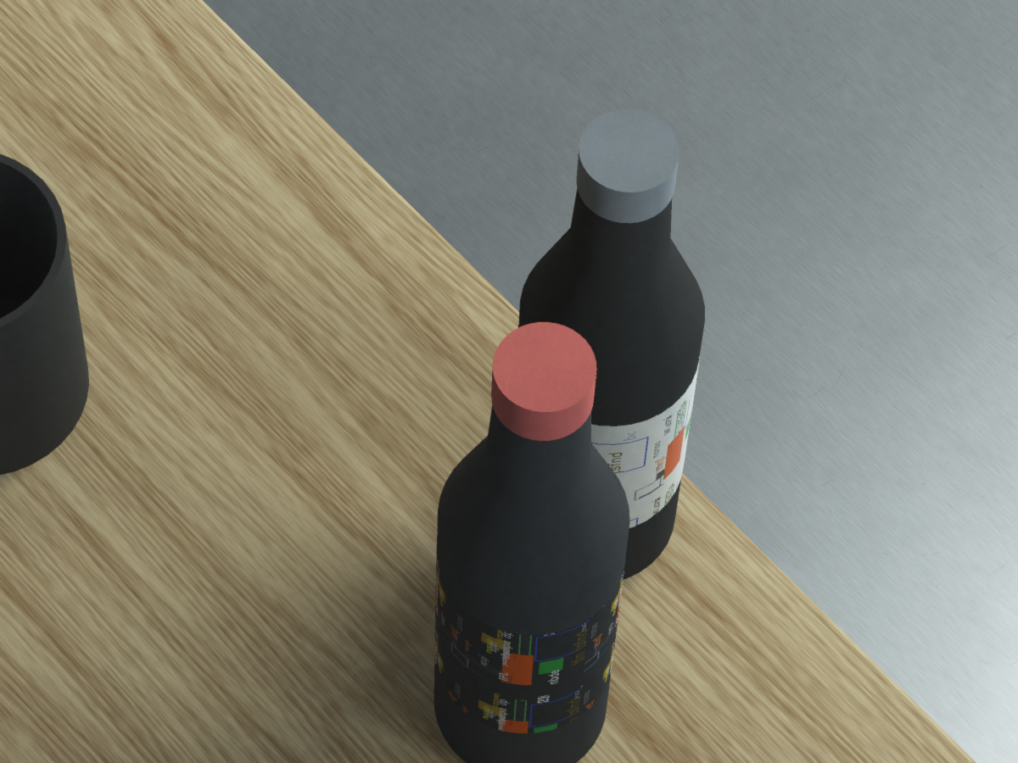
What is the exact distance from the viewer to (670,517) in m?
1.199

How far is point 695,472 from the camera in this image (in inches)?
80.86

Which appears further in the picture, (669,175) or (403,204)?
(403,204)

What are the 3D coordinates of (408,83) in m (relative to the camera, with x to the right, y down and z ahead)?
(-0.064, -0.191, 2.189)

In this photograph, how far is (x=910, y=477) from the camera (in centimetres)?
205.6

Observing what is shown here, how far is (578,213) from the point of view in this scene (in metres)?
1.044

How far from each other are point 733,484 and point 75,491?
878 millimetres

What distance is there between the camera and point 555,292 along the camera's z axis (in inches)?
42.45

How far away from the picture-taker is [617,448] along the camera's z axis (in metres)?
1.122

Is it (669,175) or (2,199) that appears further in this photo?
(2,199)

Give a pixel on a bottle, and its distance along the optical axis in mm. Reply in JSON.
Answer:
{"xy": [629, 314], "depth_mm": 1069}

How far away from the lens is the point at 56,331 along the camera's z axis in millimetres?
1174

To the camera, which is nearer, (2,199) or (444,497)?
(444,497)

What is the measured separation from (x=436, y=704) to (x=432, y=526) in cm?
7.5

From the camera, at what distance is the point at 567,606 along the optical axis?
105.8 cm

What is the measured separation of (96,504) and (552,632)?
8.72 inches

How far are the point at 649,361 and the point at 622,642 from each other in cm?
15.0

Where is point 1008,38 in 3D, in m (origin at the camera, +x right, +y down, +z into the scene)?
(0.324, -0.222, 2.219)
